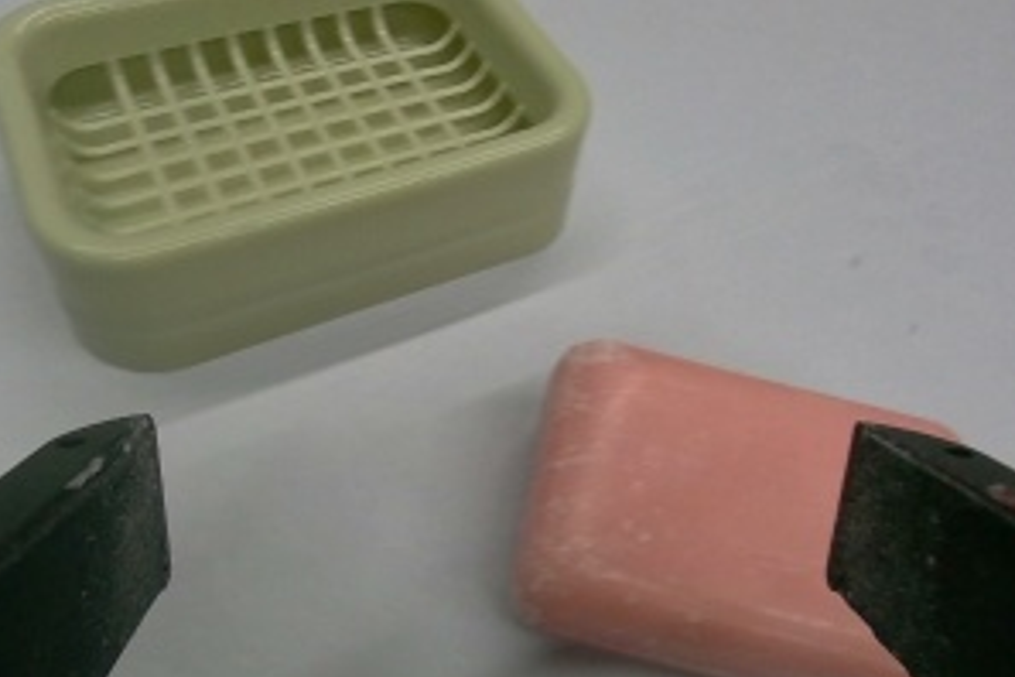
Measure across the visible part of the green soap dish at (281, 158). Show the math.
True size ≈ 12.1 cm
Edge pixels: (24, 212), (553, 47)
Apparent size = √((553 − 24)² + (212 − 47)²) = 554 px
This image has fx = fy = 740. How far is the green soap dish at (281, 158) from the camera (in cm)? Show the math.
Depth = focal length × true size / apparent size = 740 × 12.1 / 554 = 16.2 cm
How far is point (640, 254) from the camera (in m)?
0.19
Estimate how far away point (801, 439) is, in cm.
13.0
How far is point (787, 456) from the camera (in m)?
0.13
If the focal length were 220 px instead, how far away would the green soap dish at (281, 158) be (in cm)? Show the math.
Depth = focal length × true size / apparent size = 220 × 12.1 / 554 = 4.8 cm
